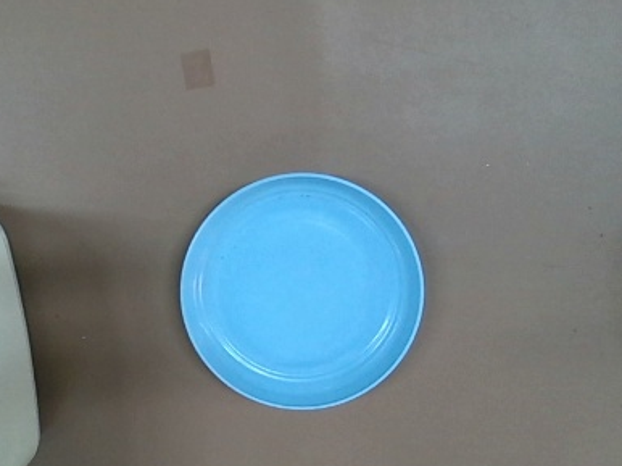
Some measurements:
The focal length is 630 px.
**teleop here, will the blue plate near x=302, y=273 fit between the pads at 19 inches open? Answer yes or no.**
Yes.

